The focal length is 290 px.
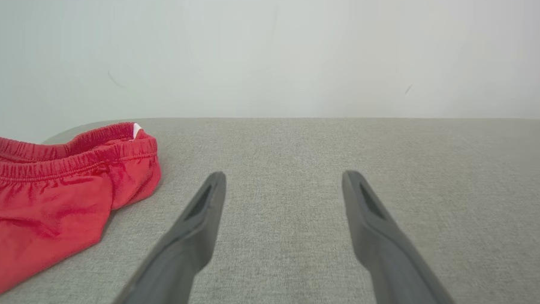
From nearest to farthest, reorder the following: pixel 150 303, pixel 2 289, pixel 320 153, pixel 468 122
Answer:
pixel 150 303, pixel 2 289, pixel 320 153, pixel 468 122

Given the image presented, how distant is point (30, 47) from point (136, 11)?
230mm

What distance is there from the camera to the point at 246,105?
0.61 metres

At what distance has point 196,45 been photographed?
55.8 cm

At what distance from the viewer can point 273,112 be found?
613mm

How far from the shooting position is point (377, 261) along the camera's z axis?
0.243ft

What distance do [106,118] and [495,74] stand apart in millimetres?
813

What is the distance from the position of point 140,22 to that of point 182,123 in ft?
0.81

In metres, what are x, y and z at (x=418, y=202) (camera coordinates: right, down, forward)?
(0.134, 0.045, 0.251)

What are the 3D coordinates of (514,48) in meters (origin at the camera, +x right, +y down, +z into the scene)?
(0.478, -0.203, 0.542)

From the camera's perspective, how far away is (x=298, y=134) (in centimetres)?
38.4

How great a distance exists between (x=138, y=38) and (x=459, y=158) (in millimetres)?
563

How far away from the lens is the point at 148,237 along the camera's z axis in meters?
0.23

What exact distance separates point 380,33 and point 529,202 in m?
0.40

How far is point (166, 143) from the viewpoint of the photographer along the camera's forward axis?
0.37m

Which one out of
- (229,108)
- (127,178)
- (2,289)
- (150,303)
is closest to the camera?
(150,303)

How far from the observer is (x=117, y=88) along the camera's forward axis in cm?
59.7

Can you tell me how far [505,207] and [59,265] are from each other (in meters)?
0.37

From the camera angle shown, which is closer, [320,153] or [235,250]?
[235,250]

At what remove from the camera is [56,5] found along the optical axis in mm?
533

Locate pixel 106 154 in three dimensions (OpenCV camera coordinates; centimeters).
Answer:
(-15.0, 0.3, 26.8)

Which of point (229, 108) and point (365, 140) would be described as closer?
point (365, 140)
